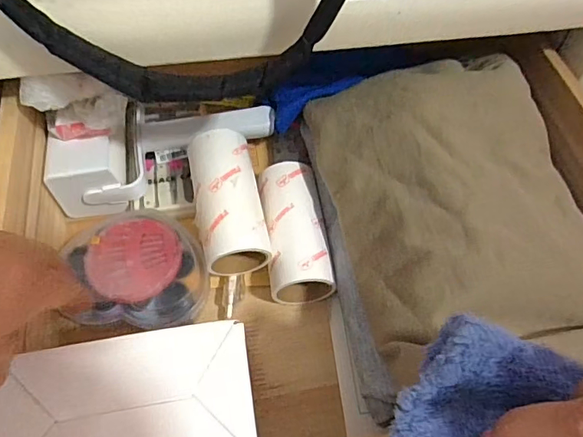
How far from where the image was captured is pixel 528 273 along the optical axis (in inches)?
10.57

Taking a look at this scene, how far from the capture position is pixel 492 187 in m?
0.30

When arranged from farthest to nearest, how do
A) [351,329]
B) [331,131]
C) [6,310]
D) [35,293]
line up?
[331,131] → [351,329] → [35,293] → [6,310]

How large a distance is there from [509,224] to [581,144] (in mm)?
127

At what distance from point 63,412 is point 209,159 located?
0.607ft

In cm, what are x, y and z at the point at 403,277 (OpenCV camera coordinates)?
(6.5, 3.5, 28.0)

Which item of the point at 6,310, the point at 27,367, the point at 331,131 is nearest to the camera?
the point at 6,310

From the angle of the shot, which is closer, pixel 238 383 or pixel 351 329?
pixel 238 383

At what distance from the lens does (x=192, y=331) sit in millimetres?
250

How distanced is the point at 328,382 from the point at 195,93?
0.21 metres

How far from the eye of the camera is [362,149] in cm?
33.2

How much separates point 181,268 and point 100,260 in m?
0.06

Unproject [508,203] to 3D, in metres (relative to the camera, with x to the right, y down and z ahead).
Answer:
(0.137, -0.009, 0.300)

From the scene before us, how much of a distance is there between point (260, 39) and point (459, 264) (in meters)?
0.18

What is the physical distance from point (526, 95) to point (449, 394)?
26.0 centimetres

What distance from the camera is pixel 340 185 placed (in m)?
0.33

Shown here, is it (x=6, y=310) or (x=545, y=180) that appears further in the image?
(x=545, y=180)

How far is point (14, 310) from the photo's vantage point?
0.18 metres

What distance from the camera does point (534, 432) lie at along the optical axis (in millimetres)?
157

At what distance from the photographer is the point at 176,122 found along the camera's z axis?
15.96 inches

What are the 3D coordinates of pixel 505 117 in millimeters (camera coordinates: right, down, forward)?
(151, -71, 337)

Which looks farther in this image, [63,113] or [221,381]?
[63,113]

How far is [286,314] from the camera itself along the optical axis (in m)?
0.35
